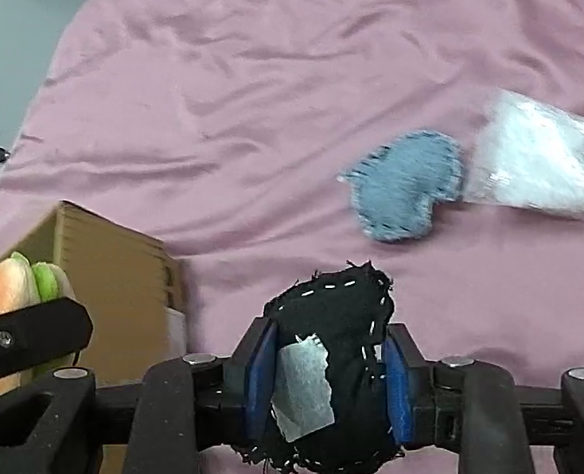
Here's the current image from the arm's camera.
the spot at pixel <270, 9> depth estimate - 0.460 m
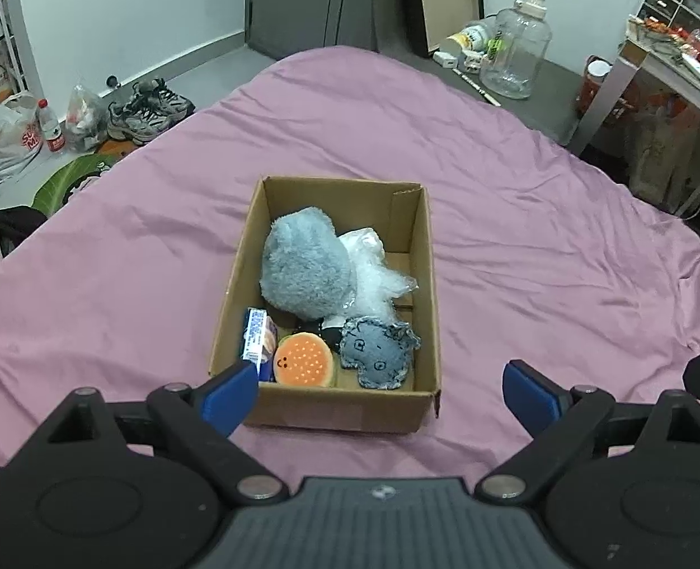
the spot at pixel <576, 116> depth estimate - 0.737 m
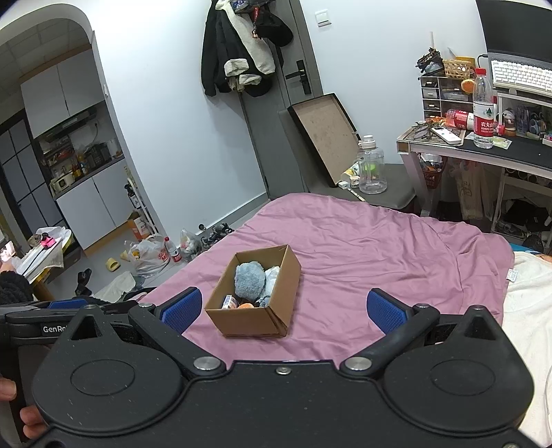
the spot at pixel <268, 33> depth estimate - 1.120 m
